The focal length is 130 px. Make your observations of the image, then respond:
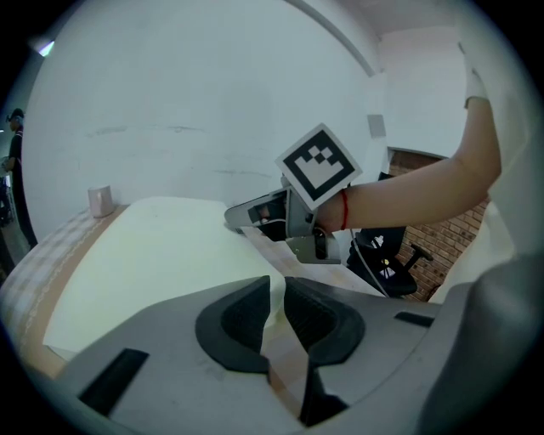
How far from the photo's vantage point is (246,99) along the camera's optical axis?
0.408 meters

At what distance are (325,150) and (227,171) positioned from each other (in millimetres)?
471

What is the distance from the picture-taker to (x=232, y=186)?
53.1cm

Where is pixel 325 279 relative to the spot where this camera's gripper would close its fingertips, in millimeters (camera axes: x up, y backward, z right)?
(-65, -106, 90)

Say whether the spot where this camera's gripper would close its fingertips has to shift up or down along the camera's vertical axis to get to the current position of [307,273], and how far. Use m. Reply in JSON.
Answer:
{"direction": "down", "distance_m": 0.055}

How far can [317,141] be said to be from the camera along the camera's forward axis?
109mm

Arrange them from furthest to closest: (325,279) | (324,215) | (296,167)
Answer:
(325,279), (324,215), (296,167)

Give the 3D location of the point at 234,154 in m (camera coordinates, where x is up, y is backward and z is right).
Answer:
(0.255, -0.482, -0.157)

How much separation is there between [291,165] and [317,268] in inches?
8.42

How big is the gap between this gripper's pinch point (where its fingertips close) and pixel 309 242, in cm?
6.7

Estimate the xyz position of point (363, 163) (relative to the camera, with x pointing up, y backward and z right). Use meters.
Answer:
(0.486, -0.983, 0.828)

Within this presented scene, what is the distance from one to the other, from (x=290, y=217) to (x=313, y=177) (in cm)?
4.9

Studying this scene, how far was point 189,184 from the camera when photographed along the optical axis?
443mm

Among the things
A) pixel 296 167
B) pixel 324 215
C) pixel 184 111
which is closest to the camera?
pixel 296 167

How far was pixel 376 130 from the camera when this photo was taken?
2.742 feet

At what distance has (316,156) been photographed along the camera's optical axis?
0.113 m

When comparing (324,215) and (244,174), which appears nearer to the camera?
(324,215)

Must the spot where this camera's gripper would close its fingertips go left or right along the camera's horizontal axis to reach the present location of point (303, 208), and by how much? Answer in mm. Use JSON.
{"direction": "right", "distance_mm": 24}

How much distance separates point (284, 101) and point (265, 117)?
0.136 m

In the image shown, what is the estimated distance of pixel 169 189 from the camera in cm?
40.7

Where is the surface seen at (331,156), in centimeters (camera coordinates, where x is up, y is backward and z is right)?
(5.6, -10.8, 5.5)

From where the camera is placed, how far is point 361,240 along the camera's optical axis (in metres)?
0.813

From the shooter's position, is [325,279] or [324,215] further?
[325,279]

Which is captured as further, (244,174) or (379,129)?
(379,129)

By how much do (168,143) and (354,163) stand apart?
0.551 m

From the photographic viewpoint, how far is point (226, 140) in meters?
0.446

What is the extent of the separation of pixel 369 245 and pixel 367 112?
112.6 centimetres
